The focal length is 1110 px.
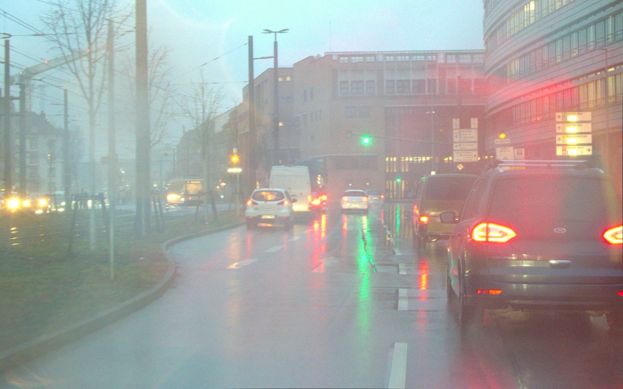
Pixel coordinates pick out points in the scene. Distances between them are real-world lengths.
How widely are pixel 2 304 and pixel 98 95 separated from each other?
8921 millimetres

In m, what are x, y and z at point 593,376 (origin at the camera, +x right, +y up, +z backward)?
(2.70, -1.76, -10.59)

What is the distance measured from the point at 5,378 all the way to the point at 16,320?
271cm

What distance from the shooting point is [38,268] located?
63.2ft

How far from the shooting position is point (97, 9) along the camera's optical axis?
70.0ft

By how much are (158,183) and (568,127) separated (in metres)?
28.8

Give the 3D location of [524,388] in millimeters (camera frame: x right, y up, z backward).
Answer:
(2055, -1880, -10620)

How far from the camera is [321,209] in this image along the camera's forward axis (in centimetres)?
4889

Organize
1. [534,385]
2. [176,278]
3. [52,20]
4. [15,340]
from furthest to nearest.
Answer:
1. [52,20]
2. [176,278]
3. [534,385]
4. [15,340]

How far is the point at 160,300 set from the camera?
552 inches

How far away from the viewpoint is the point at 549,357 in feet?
35.0

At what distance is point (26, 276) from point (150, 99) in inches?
492

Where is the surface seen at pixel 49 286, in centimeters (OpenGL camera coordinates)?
(-356, -131, -1520)

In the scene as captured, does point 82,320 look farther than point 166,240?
No

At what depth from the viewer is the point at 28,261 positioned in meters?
22.2

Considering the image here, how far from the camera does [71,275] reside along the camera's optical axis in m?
17.9

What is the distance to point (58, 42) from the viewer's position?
21.1 m

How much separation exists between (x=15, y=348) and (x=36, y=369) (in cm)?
53

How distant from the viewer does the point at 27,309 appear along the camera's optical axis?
1254cm

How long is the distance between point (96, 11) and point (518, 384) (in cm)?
1343

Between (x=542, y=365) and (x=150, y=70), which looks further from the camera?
(x=150, y=70)

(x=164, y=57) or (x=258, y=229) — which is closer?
(x=164, y=57)

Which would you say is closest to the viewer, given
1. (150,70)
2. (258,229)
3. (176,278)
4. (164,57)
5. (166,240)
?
(176,278)
